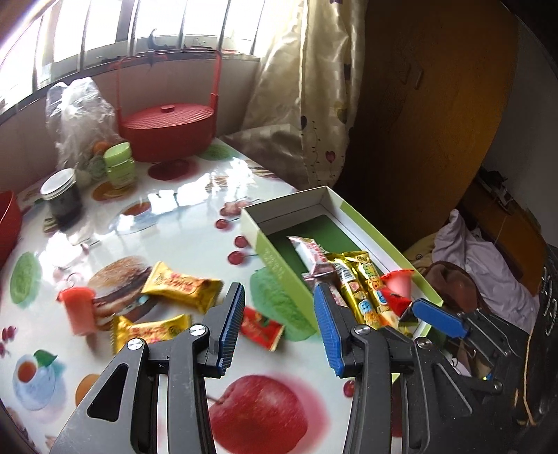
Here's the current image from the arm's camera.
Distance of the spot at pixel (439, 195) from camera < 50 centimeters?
No.
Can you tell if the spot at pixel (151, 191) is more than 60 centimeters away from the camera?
No.
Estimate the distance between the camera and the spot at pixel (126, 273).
Roughly 19.4 centimeters from the viewpoint.
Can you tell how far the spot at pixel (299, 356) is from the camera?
About 17.7 centimeters from the camera.
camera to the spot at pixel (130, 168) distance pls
About 28.4 centimeters.
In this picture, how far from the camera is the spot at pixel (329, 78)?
About 52.0 centimeters.
